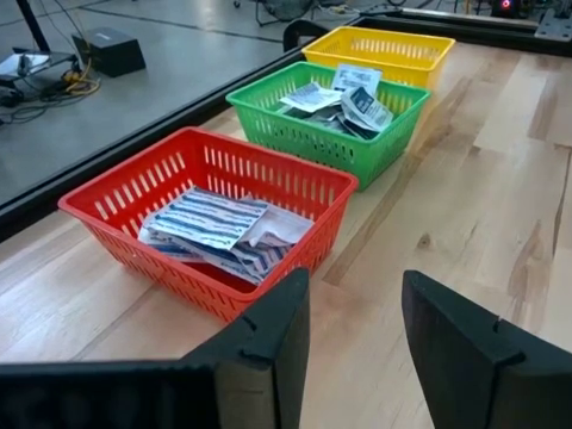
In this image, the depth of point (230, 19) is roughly 396.3 cm.
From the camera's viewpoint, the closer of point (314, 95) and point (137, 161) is point (137, 161).
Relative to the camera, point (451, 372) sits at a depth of 7.2 cm.
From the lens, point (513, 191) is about 31.3 cm away.
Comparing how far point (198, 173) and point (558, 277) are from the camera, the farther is point (198, 173).
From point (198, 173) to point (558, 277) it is 27.4 cm.
